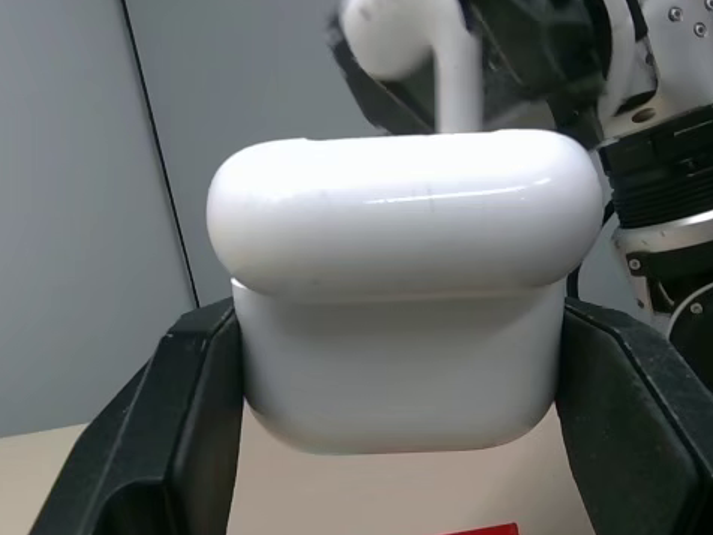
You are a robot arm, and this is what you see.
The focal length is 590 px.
- point-to-point distance the surface at (x=659, y=231)–the surface at (x=465, y=288) (cm): 21
- greater camera distance (the white case @ (x=402, y=292), the surface at (x=686, y=231)): surface at (x=686, y=231)
- the surface at (x=442, y=322) camera distance (cm): 8
- the surface at (x=686, y=231) / the white case @ (x=402, y=292) distance (cm): 22
- the surface at (x=465, y=288) range from camera (cm): 8
